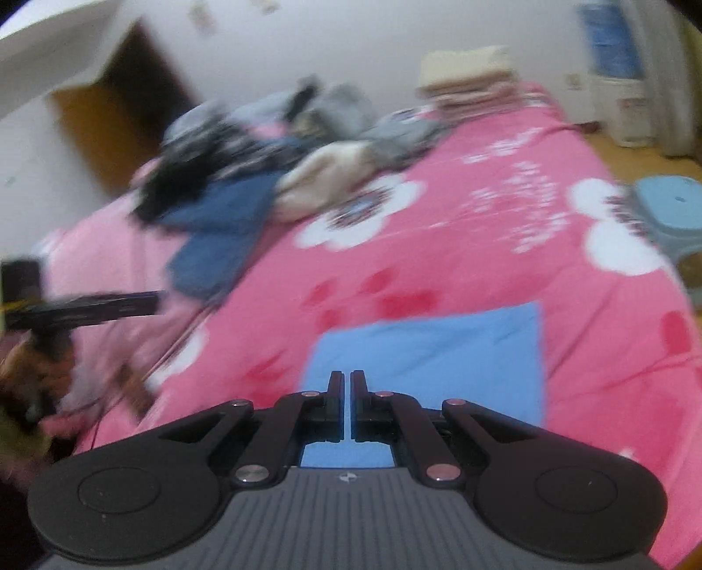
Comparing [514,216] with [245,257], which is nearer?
[514,216]

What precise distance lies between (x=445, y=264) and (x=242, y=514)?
358 mm

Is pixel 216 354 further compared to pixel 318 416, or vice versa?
pixel 216 354

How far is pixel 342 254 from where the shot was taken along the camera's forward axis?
50.2 centimetres

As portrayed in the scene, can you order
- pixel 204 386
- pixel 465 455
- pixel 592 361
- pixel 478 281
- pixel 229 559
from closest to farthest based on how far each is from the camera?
pixel 229 559
pixel 465 455
pixel 592 361
pixel 478 281
pixel 204 386

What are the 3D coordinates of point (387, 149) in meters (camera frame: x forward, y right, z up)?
(0.614, 0.082, 0.303)

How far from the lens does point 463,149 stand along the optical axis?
1.815ft

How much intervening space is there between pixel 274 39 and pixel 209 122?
1.152 metres

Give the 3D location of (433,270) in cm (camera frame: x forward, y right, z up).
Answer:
(37.1, 10.1, 3.2)

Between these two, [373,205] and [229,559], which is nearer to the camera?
[229,559]

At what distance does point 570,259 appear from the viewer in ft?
0.889

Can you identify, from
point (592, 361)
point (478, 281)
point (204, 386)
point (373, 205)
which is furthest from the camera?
point (373, 205)

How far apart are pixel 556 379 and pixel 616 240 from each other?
0.580ft

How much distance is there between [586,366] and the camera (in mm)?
198

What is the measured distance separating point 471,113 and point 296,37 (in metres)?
1.271

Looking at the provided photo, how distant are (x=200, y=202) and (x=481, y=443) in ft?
2.342

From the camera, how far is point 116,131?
5.758 feet

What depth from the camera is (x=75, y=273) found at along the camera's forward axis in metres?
0.549

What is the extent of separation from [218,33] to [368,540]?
2166 millimetres

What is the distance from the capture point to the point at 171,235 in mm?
647

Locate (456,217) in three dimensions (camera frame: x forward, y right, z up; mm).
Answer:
(417, 149, 110)

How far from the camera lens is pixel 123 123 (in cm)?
181.4

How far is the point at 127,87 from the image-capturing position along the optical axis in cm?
168.1
